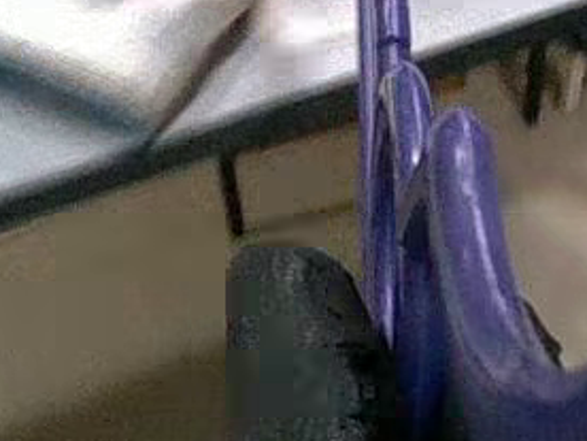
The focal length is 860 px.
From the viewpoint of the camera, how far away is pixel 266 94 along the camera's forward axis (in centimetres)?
30.1

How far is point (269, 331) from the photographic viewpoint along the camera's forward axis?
0.075 m

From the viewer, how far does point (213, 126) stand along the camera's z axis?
294mm

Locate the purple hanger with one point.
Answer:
(383, 56)

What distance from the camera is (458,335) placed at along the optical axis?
6.6 cm

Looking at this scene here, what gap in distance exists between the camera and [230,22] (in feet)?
0.998

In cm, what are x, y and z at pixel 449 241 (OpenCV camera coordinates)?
(1.3, 0.2, 7.0)

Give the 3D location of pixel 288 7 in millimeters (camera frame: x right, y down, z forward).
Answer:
(-1, -83, 339)

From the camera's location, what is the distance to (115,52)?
0.913ft

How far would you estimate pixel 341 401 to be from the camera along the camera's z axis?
0.213 ft

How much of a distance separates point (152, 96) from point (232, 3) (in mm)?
49

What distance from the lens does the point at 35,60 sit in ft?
0.948

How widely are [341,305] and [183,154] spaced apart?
221 mm
